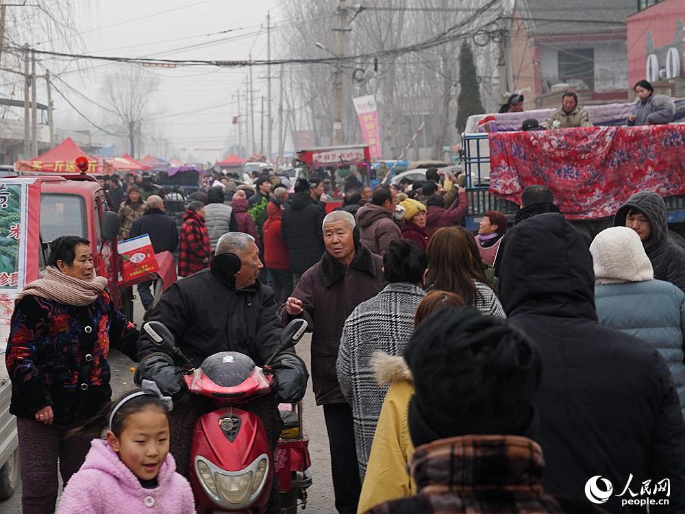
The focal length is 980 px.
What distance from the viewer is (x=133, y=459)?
3441mm

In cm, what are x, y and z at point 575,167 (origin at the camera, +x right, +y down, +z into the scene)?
(273, -105, 1148)

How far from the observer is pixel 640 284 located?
14.3 ft

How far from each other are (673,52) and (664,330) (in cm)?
2692

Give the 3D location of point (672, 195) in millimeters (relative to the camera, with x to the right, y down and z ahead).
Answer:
(3850, -716, 11445)

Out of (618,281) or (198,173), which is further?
(198,173)

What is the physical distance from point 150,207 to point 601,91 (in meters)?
37.0

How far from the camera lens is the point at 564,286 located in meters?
2.99

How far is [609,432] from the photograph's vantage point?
9.64 feet

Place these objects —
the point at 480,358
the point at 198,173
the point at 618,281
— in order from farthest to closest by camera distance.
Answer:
1. the point at 198,173
2. the point at 618,281
3. the point at 480,358

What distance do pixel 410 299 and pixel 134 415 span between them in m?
1.72

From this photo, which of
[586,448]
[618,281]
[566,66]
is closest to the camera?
[586,448]

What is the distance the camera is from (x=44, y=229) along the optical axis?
30.6ft

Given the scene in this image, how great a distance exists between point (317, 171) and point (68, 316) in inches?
787

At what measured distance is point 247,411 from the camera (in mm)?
4555

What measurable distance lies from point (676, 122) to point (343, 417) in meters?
10.2

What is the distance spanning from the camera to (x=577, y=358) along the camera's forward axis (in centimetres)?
298

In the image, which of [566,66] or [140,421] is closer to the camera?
[140,421]

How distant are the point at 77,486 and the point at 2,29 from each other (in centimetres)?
1771

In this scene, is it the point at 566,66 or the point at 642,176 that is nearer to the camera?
the point at 642,176

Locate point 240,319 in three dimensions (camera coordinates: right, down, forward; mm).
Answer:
(-535, 330, 5160)

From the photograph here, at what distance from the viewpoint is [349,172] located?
24641 millimetres

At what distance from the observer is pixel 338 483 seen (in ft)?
17.9
